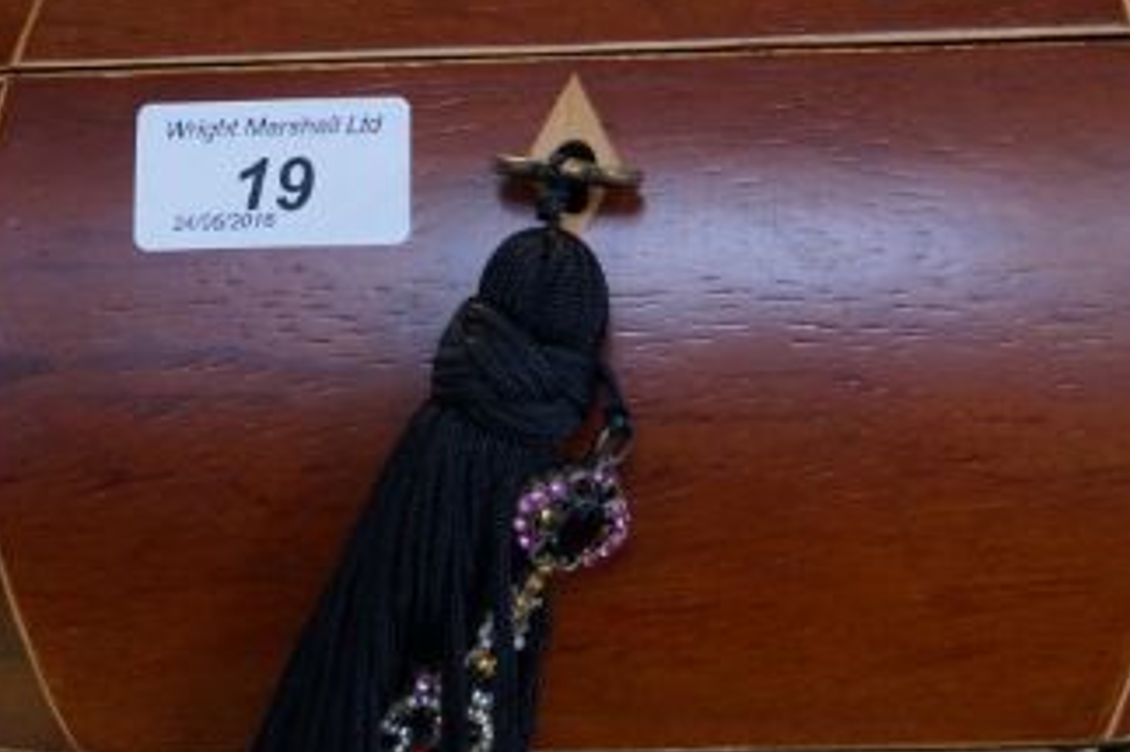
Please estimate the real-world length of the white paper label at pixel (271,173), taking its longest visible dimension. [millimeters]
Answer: I'd guess 37 mm.
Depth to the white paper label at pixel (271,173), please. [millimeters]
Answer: 475 mm or so.
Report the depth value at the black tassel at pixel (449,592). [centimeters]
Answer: 46 cm, roughly.
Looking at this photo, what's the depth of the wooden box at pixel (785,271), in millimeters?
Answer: Close to 469 mm.
